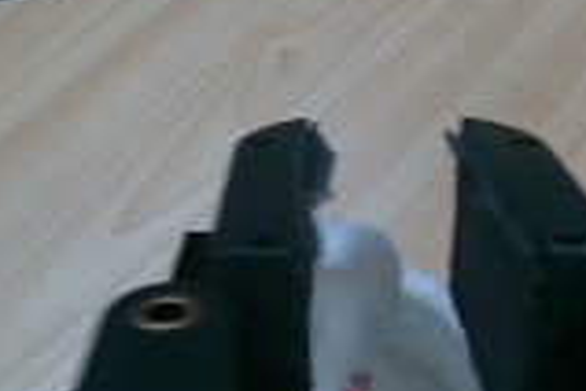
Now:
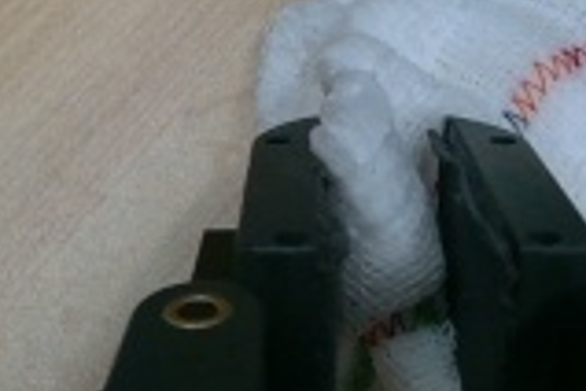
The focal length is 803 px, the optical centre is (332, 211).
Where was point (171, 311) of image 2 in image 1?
on the gripper
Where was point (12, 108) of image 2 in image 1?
out of view
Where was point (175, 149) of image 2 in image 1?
out of view
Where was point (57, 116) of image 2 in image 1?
out of view
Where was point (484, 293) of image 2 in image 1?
on the gripper
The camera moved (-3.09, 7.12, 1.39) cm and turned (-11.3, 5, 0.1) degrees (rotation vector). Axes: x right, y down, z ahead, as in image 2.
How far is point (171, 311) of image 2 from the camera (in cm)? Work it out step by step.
In image 1: it moves with the camera, so can't triangulate
Depth ≈ 6.8 cm
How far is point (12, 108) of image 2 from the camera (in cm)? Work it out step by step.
In image 1: out of view, so can't triangulate
Depth ≈ 11.8 cm
